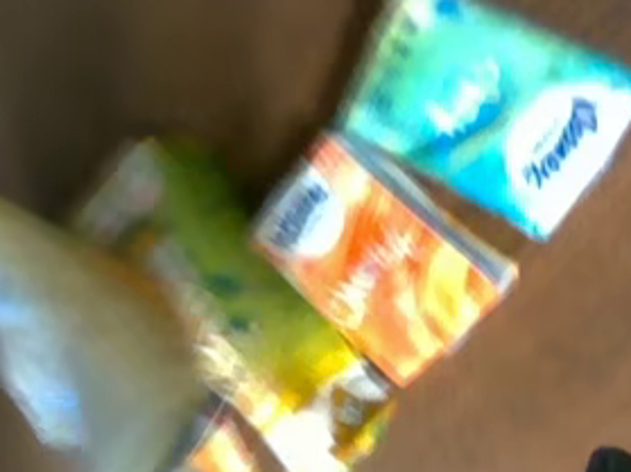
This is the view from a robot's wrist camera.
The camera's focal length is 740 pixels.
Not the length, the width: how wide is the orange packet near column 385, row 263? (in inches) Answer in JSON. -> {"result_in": 2.1}
